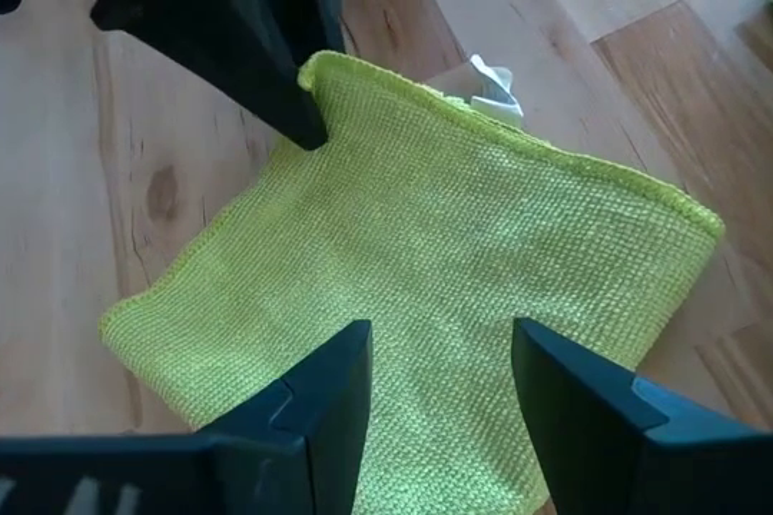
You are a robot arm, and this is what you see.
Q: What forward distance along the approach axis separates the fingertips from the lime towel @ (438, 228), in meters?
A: 0.060 m.
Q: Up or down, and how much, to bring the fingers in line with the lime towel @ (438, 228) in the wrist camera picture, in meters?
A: Up 0.009 m.
